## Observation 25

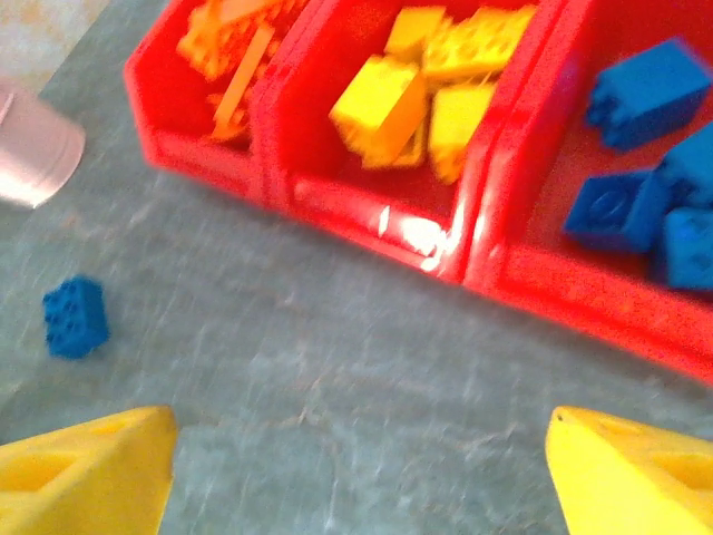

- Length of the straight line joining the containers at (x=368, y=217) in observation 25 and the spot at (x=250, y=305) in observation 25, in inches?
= 4.0
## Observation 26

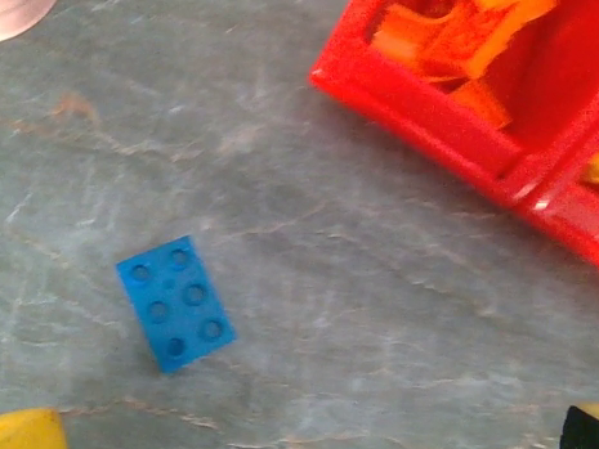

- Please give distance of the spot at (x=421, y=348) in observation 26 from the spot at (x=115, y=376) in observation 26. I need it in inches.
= 5.6
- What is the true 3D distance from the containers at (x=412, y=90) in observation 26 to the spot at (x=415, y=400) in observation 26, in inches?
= 5.7
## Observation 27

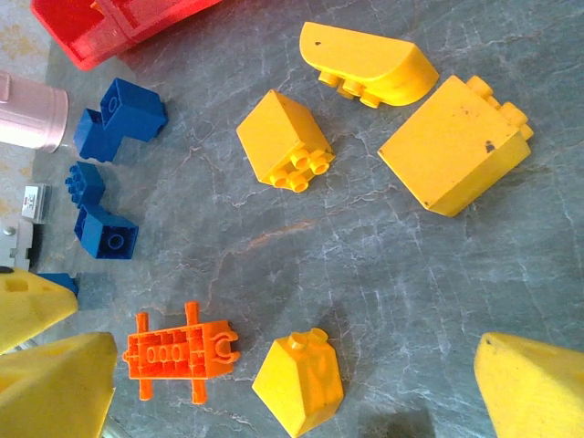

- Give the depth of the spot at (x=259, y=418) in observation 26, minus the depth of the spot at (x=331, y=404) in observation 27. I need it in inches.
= 2.0
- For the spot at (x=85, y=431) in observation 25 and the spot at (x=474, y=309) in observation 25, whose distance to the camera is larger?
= spot at (x=474, y=309) in observation 25
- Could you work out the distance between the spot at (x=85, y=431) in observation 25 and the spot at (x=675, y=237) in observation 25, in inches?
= 7.9
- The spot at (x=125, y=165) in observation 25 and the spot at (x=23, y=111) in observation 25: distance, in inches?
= 3.2
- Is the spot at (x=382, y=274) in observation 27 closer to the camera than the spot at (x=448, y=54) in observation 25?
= yes
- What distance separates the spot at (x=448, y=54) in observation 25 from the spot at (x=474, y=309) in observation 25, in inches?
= 5.7
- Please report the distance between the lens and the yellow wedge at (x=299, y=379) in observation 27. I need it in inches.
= 6.1
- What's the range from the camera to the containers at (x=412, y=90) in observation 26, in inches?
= 9.2
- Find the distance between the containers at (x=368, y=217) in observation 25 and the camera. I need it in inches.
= 8.7
